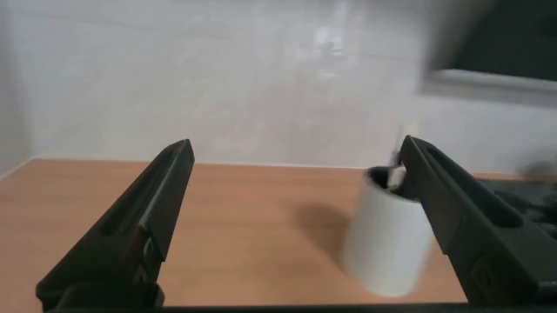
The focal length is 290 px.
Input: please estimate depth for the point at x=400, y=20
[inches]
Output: Its depth is about 34.0 in.
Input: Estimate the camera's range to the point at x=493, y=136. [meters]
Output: It's roughly 1.119 m from the lens.
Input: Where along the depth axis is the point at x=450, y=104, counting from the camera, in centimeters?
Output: Depth: 102.0 cm.
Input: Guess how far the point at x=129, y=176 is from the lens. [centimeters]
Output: The camera is 76.0 cm from the point at x=129, y=176.
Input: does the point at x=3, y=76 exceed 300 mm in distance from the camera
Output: Yep.
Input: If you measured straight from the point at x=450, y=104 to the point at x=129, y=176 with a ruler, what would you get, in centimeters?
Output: That's roughly 109.2 cm.
